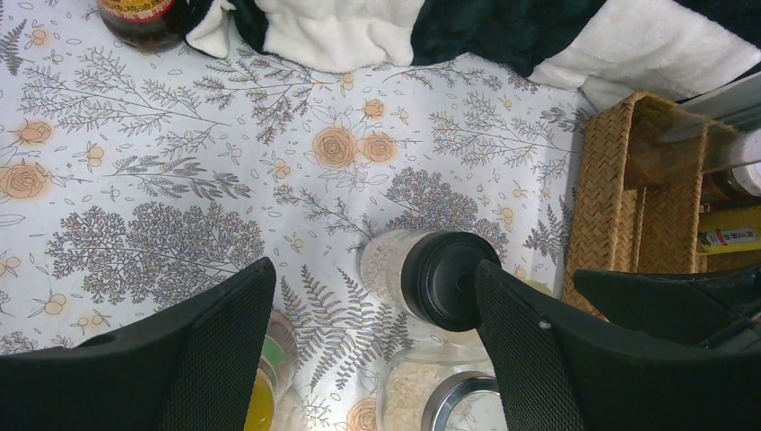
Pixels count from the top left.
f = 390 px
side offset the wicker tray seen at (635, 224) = right 274mm
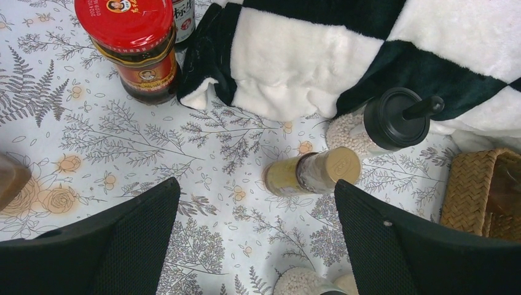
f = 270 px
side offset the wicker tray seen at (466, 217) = right 265mm
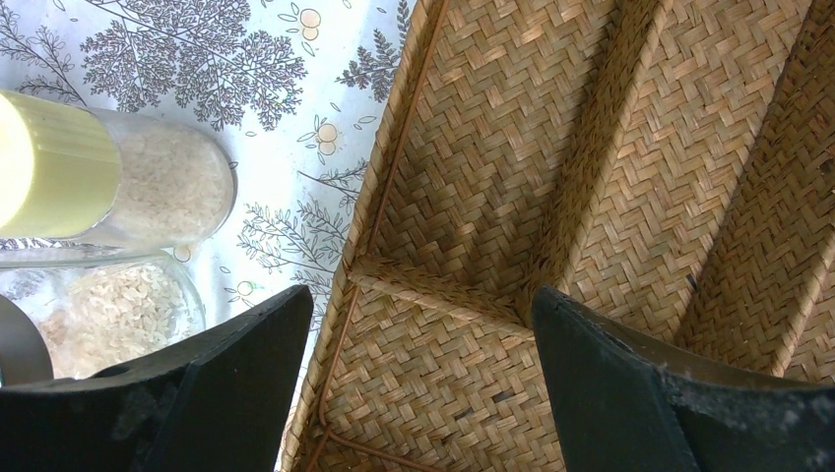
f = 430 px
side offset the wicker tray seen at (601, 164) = right 67mm
